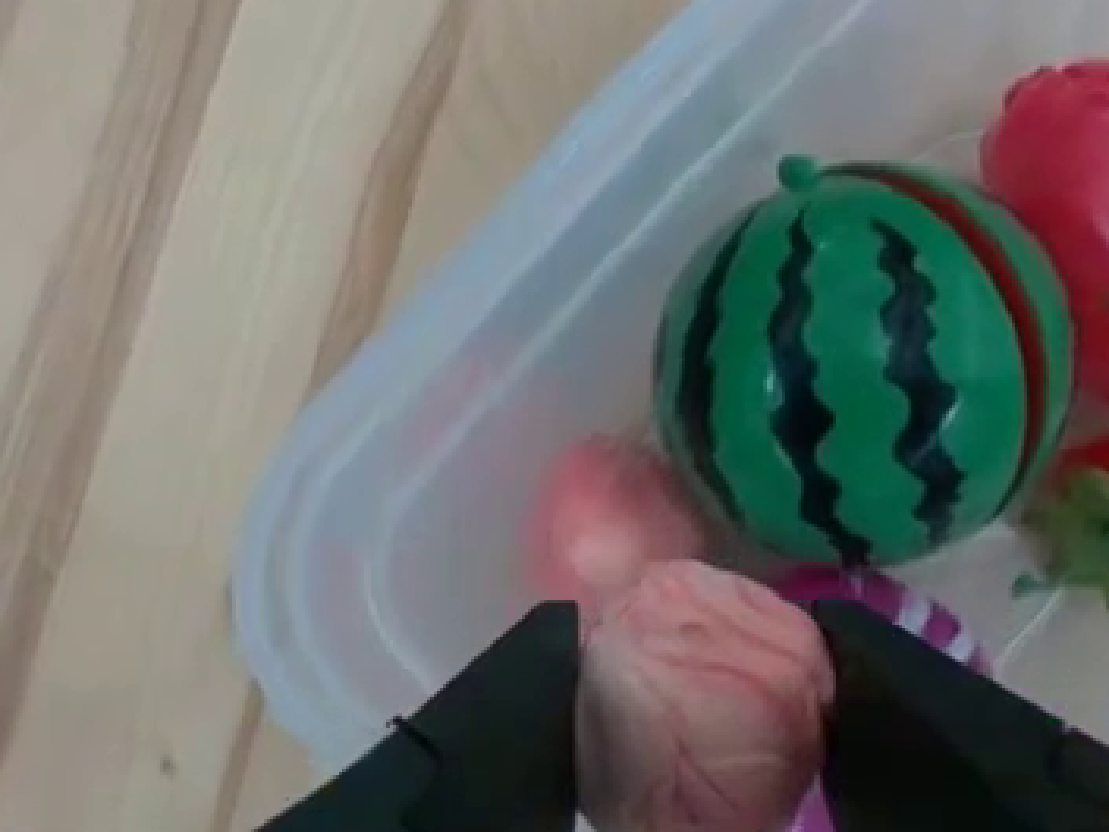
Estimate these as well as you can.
How wide does the green striped watermelon ball at x=865, y=324 measure? Round it.
roughly 6 centimeters
In this picture, how far from the camera is the green striped watermelon ball at x=865, y=324? Round it.
roughly 13 centimeters
